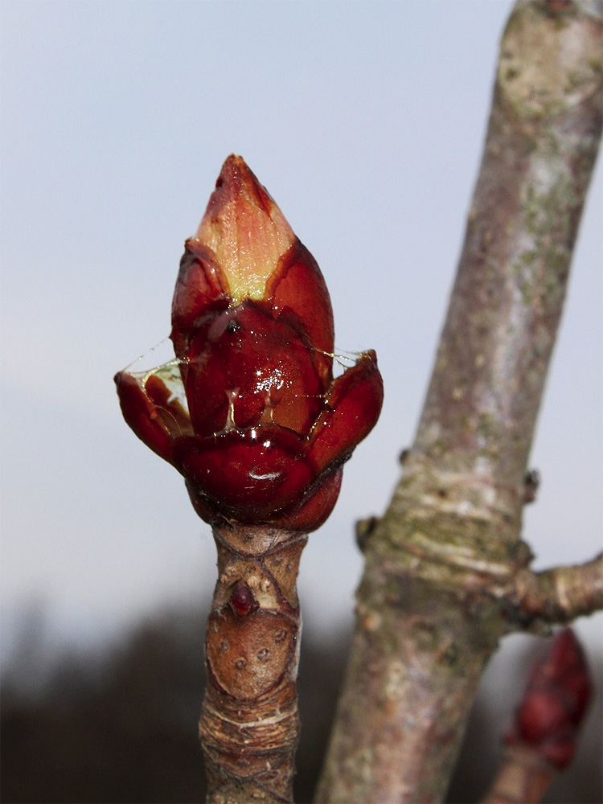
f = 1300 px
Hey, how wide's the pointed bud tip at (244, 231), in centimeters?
Looks like 0.9 cm.

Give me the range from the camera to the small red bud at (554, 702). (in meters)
Its depth is about 0.137 m.

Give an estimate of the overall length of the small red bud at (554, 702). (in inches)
Roughly 0.5 in.

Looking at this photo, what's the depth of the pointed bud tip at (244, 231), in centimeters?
That's 12.0 cm.

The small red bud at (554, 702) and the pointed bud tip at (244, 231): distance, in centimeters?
Straight line: 6.0 cm.

